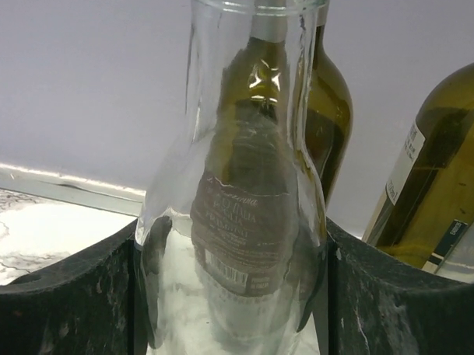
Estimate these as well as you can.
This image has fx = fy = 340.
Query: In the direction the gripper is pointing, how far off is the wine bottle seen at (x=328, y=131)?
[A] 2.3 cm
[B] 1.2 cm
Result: A
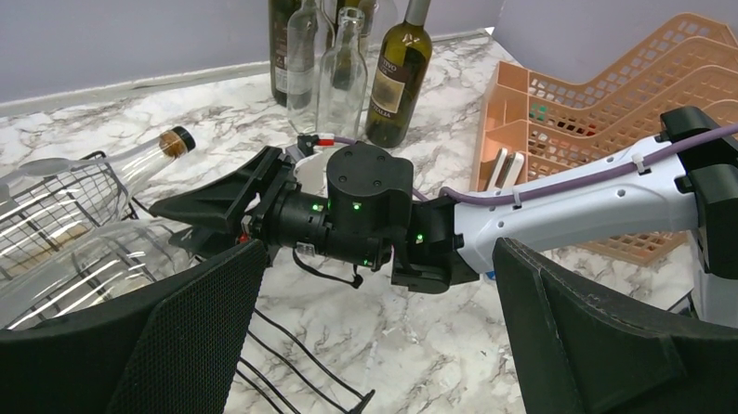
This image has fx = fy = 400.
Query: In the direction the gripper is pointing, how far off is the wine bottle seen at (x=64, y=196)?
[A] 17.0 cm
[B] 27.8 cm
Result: A
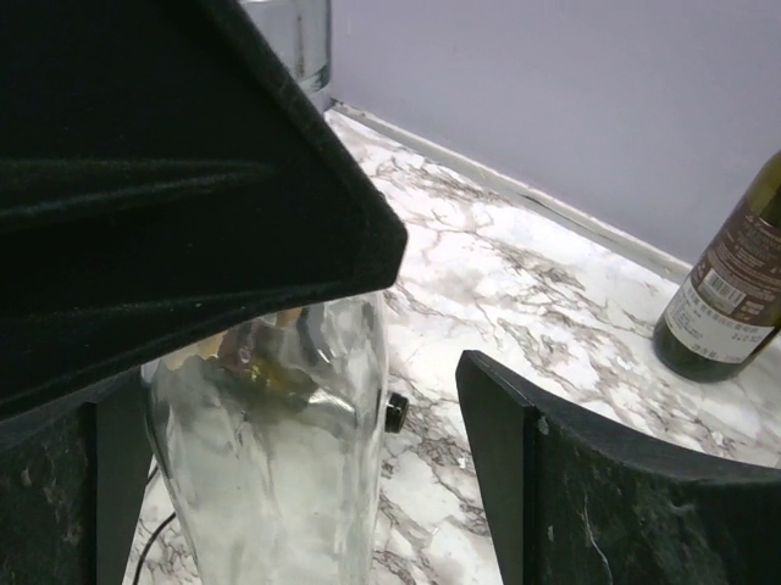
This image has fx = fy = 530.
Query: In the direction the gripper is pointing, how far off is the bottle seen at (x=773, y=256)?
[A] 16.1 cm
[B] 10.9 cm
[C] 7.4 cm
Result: A
